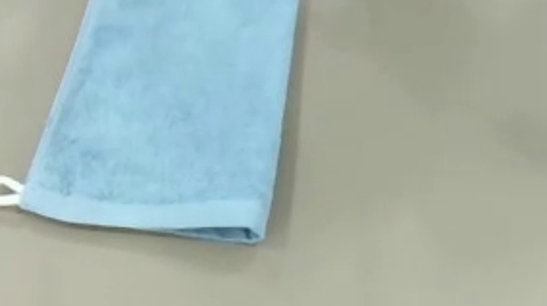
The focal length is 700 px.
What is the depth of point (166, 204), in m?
0.46
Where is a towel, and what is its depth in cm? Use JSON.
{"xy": [162, 129], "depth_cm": 48.4}
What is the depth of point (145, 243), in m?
0.44
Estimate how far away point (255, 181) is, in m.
0.46
